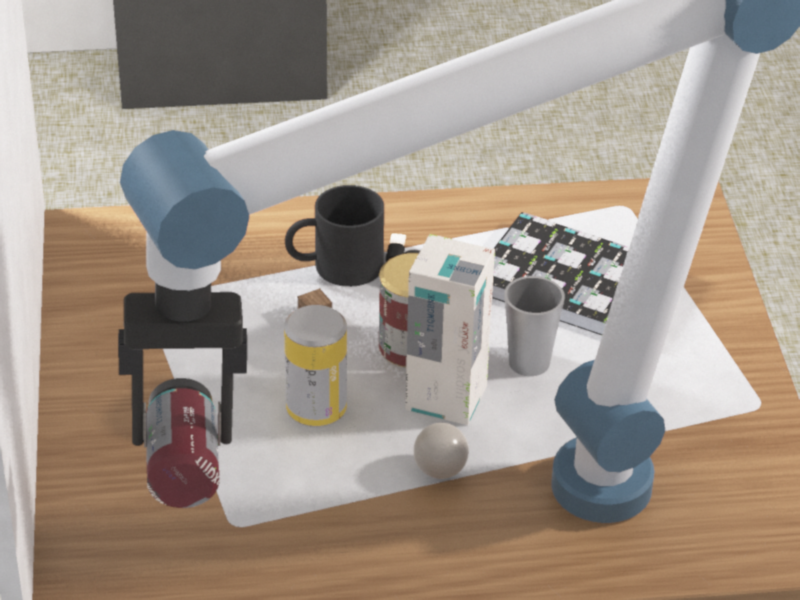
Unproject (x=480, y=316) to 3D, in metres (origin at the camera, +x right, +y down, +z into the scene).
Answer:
(0.084, 0.017, 2.216)

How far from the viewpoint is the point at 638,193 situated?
8.546 ft

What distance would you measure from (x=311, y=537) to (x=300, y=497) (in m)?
0.058

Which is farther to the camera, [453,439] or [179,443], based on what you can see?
[453,439]

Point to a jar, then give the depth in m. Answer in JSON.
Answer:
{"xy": [182, 444], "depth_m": 1.844}

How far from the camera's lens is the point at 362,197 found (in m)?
2.468

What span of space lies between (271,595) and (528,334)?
1.379 feet

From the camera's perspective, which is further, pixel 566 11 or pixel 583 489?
pixel 566 11

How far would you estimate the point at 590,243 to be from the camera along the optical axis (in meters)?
2.495

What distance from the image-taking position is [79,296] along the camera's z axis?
243.8cm

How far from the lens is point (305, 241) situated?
2.522 meters

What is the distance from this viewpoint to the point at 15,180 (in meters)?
2.171

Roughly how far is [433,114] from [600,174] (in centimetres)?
244.7

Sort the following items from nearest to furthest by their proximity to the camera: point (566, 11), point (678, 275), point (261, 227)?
point (678, 275), point (261, 227), point (566, 11)

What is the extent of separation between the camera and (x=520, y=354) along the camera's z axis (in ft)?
7.627

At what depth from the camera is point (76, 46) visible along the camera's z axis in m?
4.473

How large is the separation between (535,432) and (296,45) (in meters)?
2.122

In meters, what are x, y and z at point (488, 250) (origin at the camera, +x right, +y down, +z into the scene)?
(0.092, -0.051, 2.204)

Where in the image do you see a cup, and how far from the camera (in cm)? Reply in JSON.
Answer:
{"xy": [532, 323], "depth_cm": 228.5}
